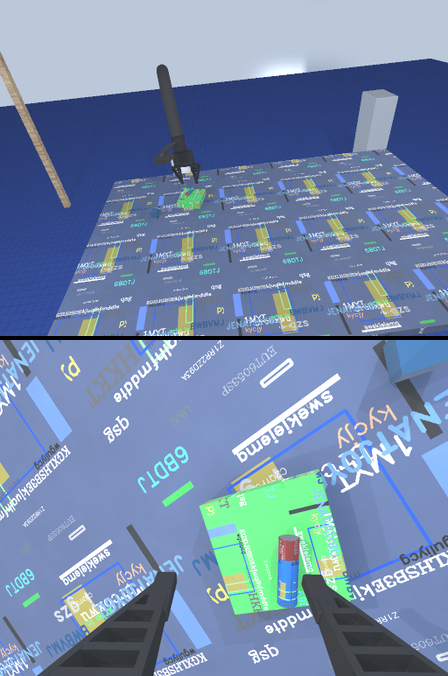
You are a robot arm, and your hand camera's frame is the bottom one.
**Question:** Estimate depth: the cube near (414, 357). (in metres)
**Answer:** 0.152 m.

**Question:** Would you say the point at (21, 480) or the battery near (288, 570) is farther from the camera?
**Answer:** The point at (21, 480).

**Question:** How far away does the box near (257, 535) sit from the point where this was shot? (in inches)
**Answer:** 7.8 in.

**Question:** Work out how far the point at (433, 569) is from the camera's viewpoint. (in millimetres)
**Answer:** 193 mm.

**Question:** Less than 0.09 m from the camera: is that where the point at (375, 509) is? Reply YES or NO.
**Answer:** NO.

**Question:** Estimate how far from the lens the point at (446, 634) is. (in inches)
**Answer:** 7.9 in.

